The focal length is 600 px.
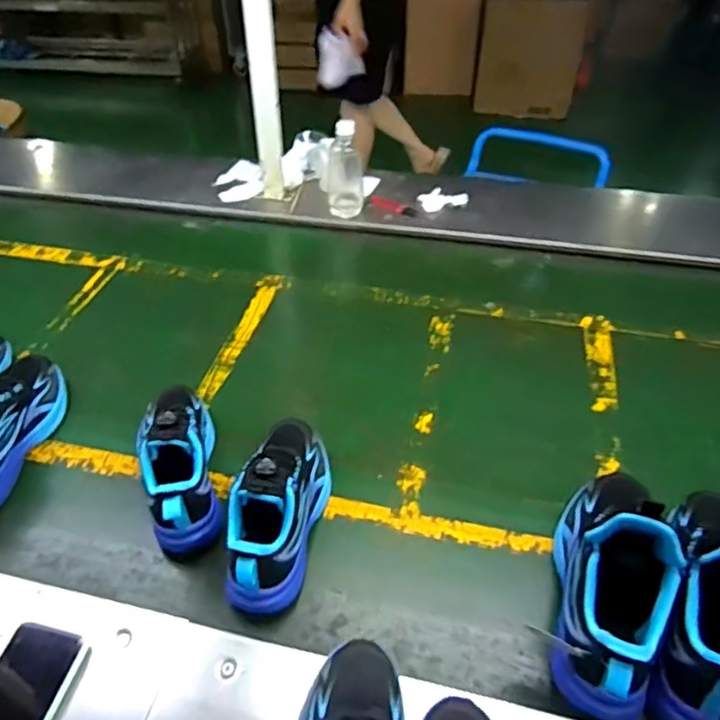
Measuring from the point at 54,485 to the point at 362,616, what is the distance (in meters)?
0.41

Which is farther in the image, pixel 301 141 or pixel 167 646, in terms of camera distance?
pixel 301 141

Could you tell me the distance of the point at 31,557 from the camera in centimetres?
64.6

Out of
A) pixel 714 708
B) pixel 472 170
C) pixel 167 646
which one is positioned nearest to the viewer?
pixel 714 708

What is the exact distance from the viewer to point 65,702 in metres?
0.53

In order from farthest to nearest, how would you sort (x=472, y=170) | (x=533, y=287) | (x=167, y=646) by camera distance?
(x=472, y=170), (x=533, y=287), (x=167, y=646)

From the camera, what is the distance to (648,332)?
94.2cm

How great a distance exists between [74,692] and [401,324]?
63.6 centimetres

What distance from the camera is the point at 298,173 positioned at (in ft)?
4.09

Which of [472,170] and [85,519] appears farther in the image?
[472,170]

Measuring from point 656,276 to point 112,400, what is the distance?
0.89m

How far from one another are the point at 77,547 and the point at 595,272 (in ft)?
2.99

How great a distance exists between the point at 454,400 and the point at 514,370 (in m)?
0.11

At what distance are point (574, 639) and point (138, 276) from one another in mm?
865

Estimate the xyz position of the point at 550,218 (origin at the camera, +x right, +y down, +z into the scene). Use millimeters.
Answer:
(369, -275, 1192)

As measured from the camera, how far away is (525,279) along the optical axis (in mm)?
1029

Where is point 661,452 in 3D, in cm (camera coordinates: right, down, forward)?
(36.6, 11.3, 75.1)

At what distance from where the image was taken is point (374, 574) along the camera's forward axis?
63.9cm

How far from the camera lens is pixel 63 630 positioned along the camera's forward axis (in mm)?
569

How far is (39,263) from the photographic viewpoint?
41.92 inches

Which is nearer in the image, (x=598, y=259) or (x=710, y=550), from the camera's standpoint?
(x=710, y=550)

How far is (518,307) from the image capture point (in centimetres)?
98.0

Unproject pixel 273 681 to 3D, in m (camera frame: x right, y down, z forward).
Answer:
(-0.077, 0.285, 0.530)
